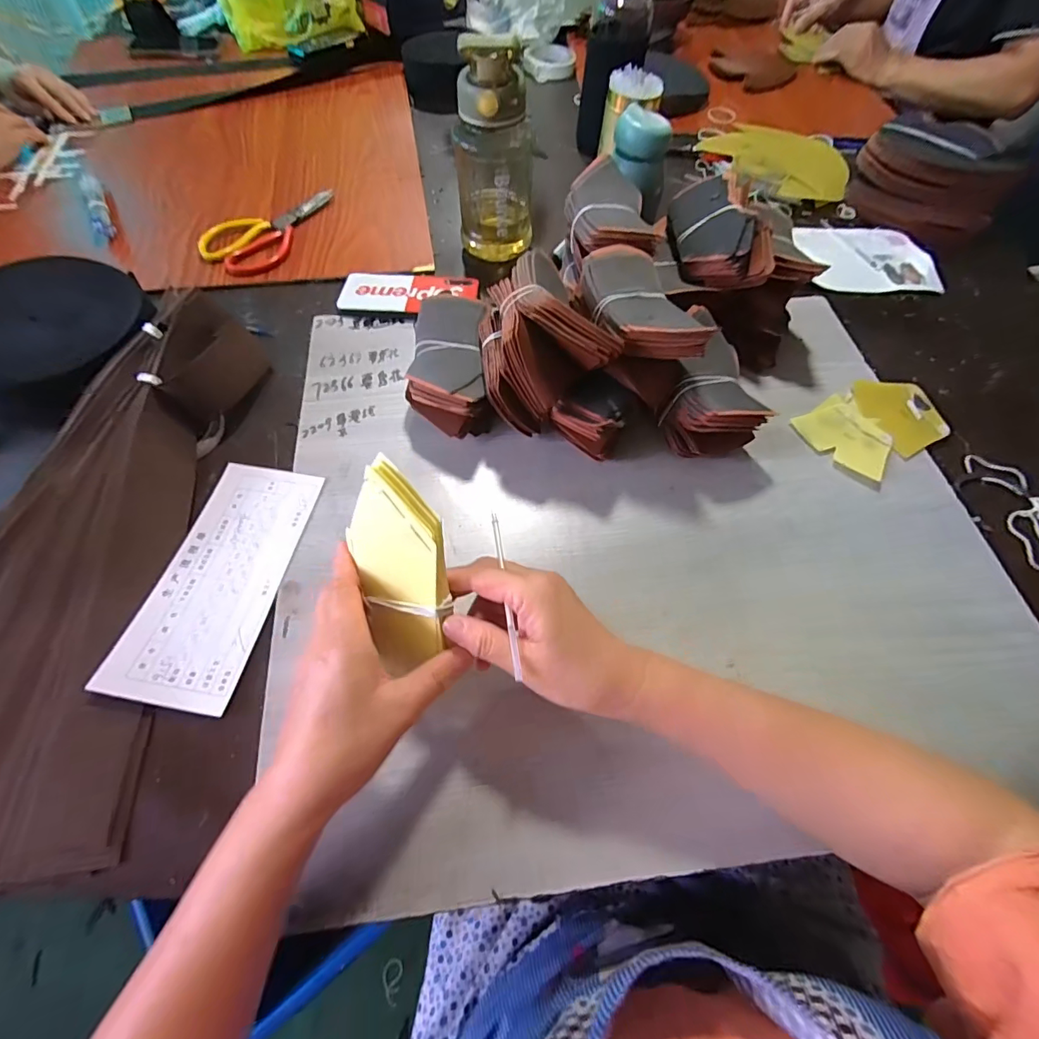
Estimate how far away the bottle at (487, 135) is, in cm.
55.0
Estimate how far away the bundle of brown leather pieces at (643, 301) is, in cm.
40.9
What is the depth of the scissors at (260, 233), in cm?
62.9
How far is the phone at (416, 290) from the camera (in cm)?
57.2
